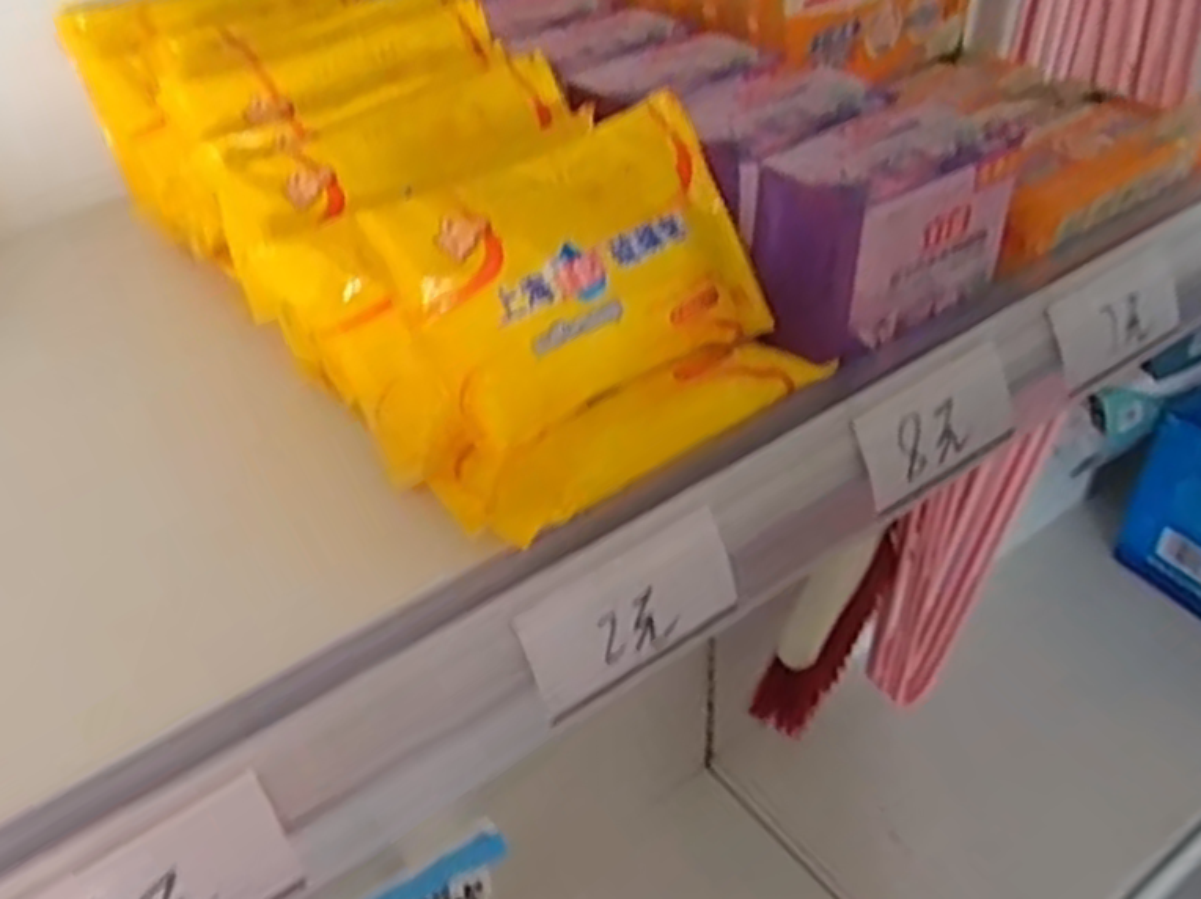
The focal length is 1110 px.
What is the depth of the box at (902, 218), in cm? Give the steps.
Edges: (752, 231), (1004, 229)
Physical size ≈ 8.1 cm
Apparent size = √((1004 − 752)² + (231 − 229)²) = 252 px
Distance from the camera = focal length × physical size ÷ apparent size = 1110 × 8.1 ÷ 252 = 35.7 cm
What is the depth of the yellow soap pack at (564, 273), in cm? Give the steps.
Edges: (419, 344), (722, 201)
Physical size ≈ 9.6 cm
Apparent size = √((722 − 419)² + (344 − 201)²) = 335 px
Distance from the camera = focal length × physical size ÷ apparent size = 1110 × 9.6 ÷ 335 = 31.8 cm
